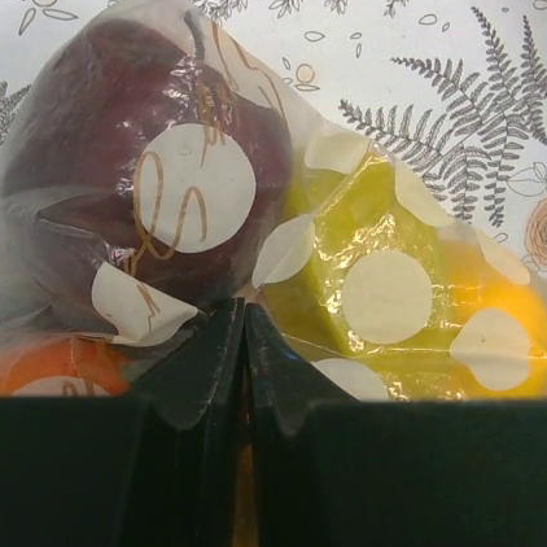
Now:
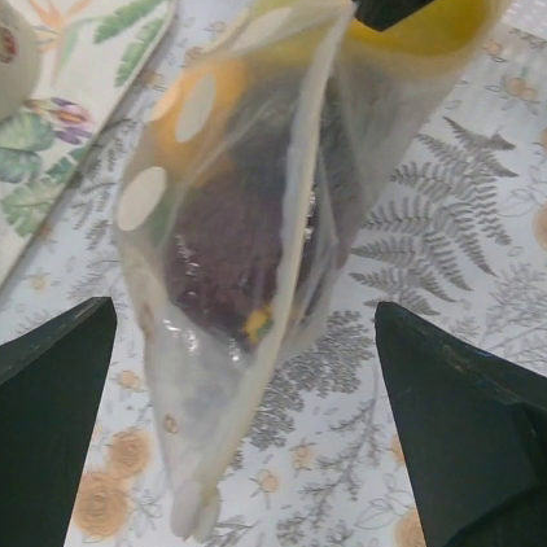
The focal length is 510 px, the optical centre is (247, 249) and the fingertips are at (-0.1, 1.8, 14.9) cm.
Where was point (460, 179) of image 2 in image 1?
[497, 118]
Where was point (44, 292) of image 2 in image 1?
out of view
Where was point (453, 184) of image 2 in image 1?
[486, 121]
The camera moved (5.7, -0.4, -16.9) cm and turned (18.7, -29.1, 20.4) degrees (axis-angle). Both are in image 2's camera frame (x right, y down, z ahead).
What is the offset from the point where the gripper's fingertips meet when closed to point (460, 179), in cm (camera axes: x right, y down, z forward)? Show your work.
In image 1: (497, 118)
Lens distortion: small
Without the rotation = (497, 118) rotated by (-18.7, 29.1, -20.4) degrees = (853, 98)
Parallax in x = 853 - 460 = 393 px
Pixels from centre = 853 - 247 = 606 px
Depth = (focal length * move right - pixels from centre * move ahead) / parallax = (510 * 5.7 - 606 * (-16.9)) / 393 = (2907 - (-10241.4)) / 393 = 13148.4 / 393 = 33.5 cm
Right of the camera = (x - centre x) * depth / focal length = (460 - 247) * 33.5 / 510 = 14.0 cm
Down from the camera = (y - centre y) * depth / focal length = (179 - 249) * 33.5 / 510 = -4.6 cm
From the fingertips = (right, down, depth) - fingertips = (14.0, -4.6, 33.5) - (-0.1, 1.8, 14.9) = (14.1, -6.4, 18.6) cm
If I closed now, would that point be between the fingertips? no
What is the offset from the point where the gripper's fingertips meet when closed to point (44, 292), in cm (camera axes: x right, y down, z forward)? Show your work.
In image 1: out of view, so can't triangulate
Estimated depth: about 37.4 cm
Right of the camera = (x - centre x) * depth / focal length = (44 - 247) * 37.4 / 510 = -14.9 cm
Down from the camera = (y - centre y) * depth / focal length = (292 - 249) * 37.4 / 510 = 3.2 cm
From the fingertips = (right, down, depth) - fingertips = (-14.9, 3.2, 37.4) - (-0.1, 1.8, 14.9) = (-14.8, 1.4, 22.5) cm
If I closed now, would that point be between the fingertips? no
